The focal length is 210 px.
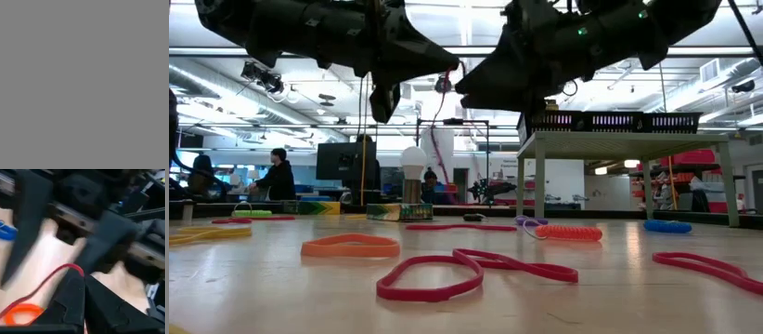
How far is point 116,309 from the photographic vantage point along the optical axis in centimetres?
7.0

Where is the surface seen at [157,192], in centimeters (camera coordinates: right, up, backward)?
(130.1, 103.3, -377.3)

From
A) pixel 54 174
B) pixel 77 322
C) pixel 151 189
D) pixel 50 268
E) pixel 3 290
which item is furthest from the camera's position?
pixel 151 189

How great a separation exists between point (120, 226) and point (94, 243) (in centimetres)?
2.3

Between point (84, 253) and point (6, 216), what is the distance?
36.1cm

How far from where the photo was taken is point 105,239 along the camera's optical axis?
0.145m

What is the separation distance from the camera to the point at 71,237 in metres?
0.193

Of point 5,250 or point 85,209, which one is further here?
point 5,250

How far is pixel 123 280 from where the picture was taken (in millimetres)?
546

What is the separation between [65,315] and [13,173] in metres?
0.144

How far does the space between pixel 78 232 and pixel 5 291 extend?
6.95 inches

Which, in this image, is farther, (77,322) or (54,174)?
(54,174)

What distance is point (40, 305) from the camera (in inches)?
12.62

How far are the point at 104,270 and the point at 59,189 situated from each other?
0.075 m

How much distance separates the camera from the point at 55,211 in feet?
0.563

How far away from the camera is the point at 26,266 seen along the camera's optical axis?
1.202 feet

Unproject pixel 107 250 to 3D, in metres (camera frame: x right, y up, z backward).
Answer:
(0.016, 0.000, -0.145)

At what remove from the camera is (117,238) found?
14.8cm

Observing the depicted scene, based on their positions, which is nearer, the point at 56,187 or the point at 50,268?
the point at 56,187

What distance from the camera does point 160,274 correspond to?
182 millimetres

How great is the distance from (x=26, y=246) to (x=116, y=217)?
67mm

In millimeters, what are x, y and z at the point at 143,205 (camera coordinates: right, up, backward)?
(1050, 804, -3752)

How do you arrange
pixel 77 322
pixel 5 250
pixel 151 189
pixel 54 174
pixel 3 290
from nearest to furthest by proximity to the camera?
pixel 77 322, pixel 54 174, pixel 3 290, pixel 5 250, pixel 151 189
